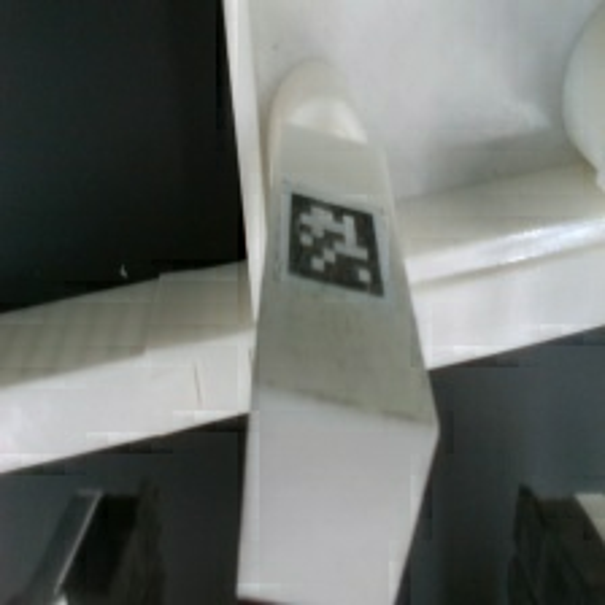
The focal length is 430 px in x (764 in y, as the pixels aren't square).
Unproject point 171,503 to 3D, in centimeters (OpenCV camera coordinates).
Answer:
(-6.4, 5.5, 20.3)

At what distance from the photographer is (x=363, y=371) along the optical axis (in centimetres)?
7.2

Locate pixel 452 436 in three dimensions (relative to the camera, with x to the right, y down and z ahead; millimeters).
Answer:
(73, 39, 214)

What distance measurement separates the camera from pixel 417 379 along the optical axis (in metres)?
0.07

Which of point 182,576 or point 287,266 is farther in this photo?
point 182,576

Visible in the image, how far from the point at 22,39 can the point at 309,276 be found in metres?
0.12

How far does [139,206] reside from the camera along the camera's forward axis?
159 mm

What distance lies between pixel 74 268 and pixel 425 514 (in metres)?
0.18

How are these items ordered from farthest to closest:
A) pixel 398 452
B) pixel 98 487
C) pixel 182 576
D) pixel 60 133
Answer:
pixel 182 576, pixel 98 487, pixel 60 133, pixel 398 452

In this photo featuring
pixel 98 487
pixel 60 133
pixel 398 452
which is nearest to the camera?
pixel 398 452

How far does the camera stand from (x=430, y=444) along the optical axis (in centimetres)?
6.9

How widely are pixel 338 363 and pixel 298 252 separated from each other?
0.069 ft

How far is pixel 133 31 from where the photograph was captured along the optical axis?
141 millimetres

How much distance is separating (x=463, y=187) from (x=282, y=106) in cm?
7.8

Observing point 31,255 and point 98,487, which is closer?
point 31,255

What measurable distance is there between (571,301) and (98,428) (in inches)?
6.87

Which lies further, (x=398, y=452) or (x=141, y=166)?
(x=141, y=166)

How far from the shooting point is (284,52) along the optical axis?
14.7cm

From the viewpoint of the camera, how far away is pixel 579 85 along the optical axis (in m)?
0.16

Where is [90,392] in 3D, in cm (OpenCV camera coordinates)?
(-7.4, 1.8, 14.6)

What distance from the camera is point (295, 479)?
71 mm

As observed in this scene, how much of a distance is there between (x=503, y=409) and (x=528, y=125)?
0.275 feet

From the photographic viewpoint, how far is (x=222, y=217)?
0.539ft
